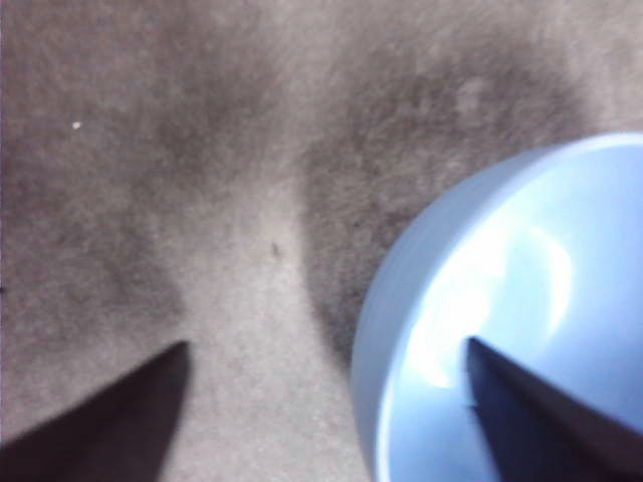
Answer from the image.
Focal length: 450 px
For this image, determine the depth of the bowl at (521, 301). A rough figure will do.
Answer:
17 centimeters
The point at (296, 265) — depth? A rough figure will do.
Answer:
15 centimeters
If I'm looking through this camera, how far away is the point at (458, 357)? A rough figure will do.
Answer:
16 centimeters
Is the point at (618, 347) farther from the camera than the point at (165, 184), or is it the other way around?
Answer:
The point at (618, 347)
